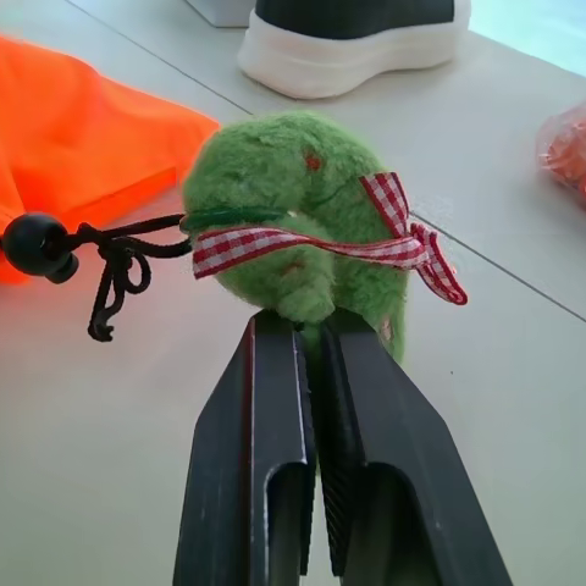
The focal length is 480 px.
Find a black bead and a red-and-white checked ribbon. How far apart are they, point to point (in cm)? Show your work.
Black bead: at (31, 235), depth ≈ 12.8 cm
Red-and-white checked ribbon: at (217, 249), depth ≈ 9.1 cm
Offset across the image ≈ 5.3 cm
Depth offset = 12.8 − 9.1 = 3.7 cm
Distance = √(offset across the image² + depth offset²) = √(5.3² + 3.7²) = 6.5 cm
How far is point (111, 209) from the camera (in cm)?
21.1
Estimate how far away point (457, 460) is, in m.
0.061
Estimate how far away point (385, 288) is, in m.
0.100
